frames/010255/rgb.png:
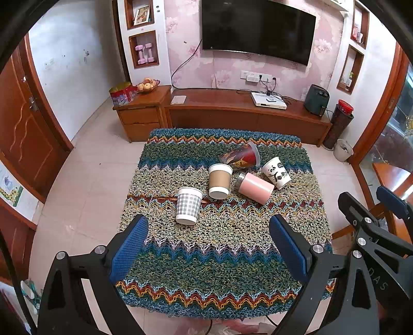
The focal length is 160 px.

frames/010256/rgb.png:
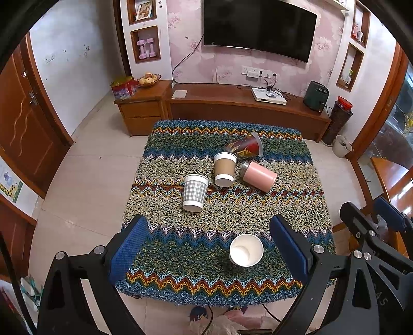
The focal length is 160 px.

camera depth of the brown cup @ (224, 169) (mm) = 436
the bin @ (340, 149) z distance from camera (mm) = 1375
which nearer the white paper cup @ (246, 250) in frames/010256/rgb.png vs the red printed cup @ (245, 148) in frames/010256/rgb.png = white paper cup
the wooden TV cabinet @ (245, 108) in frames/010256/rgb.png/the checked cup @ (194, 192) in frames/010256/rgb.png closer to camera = checked cup
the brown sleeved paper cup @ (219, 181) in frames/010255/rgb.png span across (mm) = 60
